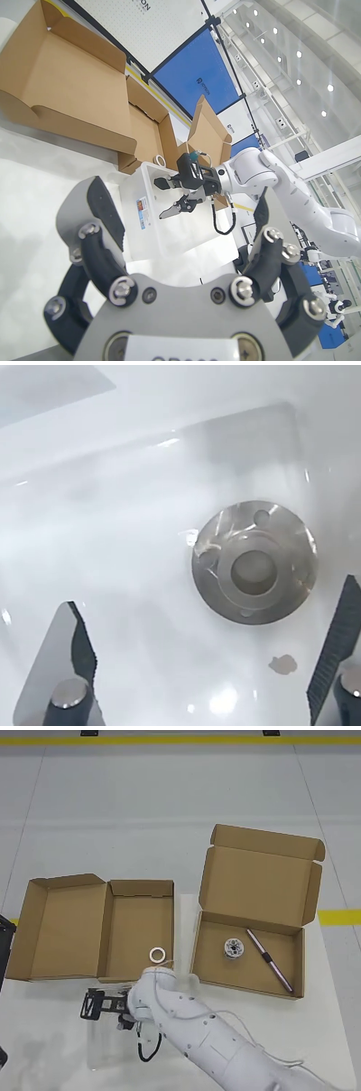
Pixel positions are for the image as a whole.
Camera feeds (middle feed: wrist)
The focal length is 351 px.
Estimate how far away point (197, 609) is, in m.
0.181
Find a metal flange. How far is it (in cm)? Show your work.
Position in the image: (254, 568)
Opposite edges: (191, 562), (316, 562)
Span in pixels = 316 − 191 = 125 px
True span ≈ 6.1 cm
Distance = focal length × true span ÷ span in pixels = 351 × 6.1 ÷ 125 = 17.1 cm
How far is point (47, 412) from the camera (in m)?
0.161
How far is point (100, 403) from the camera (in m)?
0.157
